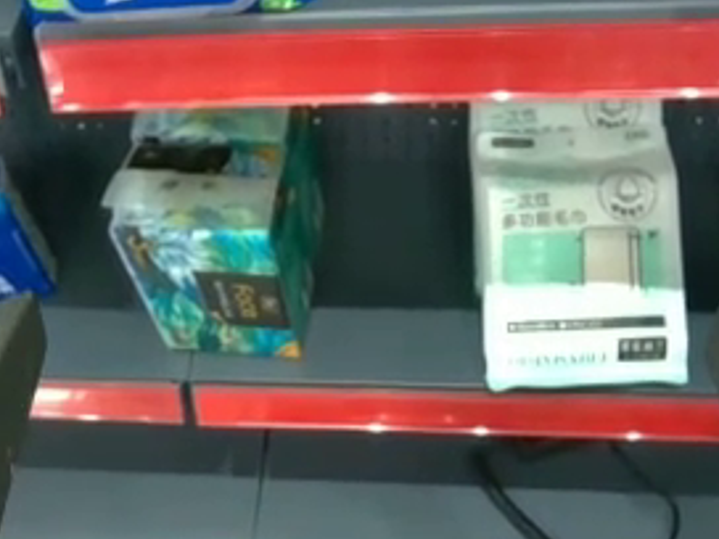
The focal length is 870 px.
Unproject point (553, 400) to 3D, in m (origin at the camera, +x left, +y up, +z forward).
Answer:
(-0.169, -0.116, 0.760)

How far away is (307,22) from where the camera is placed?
480mm

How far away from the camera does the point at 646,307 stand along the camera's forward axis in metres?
0.759

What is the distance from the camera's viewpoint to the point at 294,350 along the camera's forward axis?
78.7cm

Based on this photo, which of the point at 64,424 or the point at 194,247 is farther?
the point at 64,424

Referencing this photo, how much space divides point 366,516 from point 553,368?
1.332 feet

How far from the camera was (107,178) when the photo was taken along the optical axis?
0.931 m

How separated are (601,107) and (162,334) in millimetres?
458

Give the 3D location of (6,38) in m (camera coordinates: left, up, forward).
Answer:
(0.194, 0.126, 0.482)

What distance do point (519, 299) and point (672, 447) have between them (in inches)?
19.25

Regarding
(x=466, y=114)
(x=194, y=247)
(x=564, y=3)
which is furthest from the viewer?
(x=466, y=114)

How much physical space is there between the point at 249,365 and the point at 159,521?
0.361 m

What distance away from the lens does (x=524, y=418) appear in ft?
2.539

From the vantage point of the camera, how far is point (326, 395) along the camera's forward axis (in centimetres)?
77.4

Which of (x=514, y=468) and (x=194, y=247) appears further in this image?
(x=514, y=468)

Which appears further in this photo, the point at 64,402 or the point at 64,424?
the point at 64,424

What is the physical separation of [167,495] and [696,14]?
0.823 metres

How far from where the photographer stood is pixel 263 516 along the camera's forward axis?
3.421 ft

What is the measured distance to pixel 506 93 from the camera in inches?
19.27

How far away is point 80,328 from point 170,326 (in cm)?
11.1

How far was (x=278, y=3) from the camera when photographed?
0.483m

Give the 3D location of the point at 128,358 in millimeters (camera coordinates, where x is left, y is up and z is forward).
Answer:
(217, -83, 797)

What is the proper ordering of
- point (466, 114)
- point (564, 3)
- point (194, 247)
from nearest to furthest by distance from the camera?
point (564, 3) < point (194, 247) < point (466, 114)
